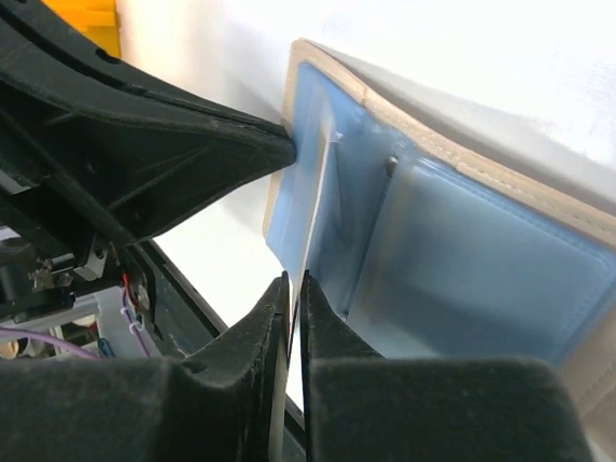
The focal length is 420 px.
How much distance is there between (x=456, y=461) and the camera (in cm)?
2.9

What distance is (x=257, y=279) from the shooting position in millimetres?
260

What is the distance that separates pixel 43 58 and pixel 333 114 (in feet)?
0.332

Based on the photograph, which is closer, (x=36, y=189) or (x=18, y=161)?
(x=18, y=161)

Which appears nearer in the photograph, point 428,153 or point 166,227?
point 428,153

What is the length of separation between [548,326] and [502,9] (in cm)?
8.8

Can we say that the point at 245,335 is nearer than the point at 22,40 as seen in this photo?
Yes

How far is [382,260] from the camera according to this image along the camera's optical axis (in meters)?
0.166

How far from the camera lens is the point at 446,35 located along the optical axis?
12.4 centimetres

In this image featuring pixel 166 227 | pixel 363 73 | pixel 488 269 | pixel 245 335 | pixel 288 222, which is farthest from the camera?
pixel 288 222

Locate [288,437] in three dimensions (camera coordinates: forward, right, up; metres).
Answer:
(0.285, -0.013, -0.140)

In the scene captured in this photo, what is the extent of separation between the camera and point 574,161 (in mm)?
105

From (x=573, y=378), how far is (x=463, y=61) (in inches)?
3.75

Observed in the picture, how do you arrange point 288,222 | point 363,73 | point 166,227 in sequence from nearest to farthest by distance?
point 363,73
point 166,227
point 288,222

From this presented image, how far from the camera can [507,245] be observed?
0.122 m

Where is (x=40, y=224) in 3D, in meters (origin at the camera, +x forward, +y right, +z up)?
(0.160, -0.102, 0.002)

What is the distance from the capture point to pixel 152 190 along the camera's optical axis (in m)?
0.183

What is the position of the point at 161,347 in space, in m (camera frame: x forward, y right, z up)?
(0.499, -0.174, -0.137)

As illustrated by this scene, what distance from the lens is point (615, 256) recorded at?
0.332ft

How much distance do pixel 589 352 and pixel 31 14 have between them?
20.5 centimetres

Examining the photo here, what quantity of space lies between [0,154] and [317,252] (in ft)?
0.392

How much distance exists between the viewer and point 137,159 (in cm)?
17.0

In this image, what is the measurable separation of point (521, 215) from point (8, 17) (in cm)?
17.2
